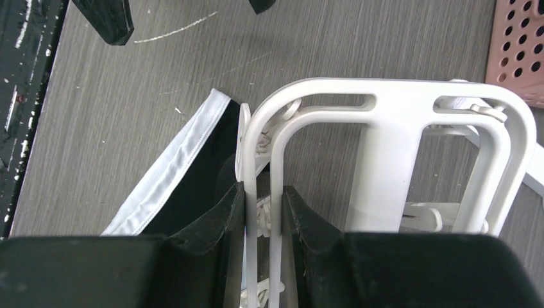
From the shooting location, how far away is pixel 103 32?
0.10 meters

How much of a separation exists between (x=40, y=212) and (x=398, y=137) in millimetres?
292

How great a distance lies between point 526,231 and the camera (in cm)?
28.3

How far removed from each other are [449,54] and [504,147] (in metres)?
0.20

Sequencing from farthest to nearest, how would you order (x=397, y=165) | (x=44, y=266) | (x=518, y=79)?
(x=518, y=79)
(x=397, y=165)
(x=44, y=266)

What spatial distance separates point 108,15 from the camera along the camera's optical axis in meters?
0.09

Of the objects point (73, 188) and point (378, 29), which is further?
point (378, 29)

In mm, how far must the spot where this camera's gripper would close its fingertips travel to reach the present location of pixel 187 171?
121

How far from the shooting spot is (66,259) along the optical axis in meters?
0.03

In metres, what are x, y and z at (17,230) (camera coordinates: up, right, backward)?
(-0.064, -0.220, -0.241)

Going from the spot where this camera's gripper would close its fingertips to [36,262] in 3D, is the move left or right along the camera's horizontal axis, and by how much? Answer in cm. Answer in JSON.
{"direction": "left", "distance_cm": 2.4}

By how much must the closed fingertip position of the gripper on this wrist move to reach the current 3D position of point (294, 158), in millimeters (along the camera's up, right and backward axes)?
(17, 27, -113)

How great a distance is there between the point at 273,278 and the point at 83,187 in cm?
19.9

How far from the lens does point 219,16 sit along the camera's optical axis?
10.03 inches

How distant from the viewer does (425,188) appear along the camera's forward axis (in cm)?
27.4

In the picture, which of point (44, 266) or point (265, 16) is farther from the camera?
point (265, 16)

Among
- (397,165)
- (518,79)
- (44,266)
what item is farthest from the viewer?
(518,79)

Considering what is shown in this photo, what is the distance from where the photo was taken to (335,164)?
10.45 inches

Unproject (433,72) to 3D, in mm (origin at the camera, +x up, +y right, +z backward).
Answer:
(84, 164, -273)

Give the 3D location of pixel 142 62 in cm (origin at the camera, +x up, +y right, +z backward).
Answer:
(8.6, -11.4, -24.9)

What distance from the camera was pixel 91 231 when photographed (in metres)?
0.25

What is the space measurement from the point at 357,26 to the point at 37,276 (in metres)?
0.29

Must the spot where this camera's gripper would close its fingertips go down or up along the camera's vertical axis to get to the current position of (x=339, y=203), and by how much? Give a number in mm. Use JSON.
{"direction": "down", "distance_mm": 26}

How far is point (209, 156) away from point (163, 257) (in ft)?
0.69

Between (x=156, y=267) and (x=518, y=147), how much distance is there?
157 mm

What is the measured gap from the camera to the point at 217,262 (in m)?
0.07
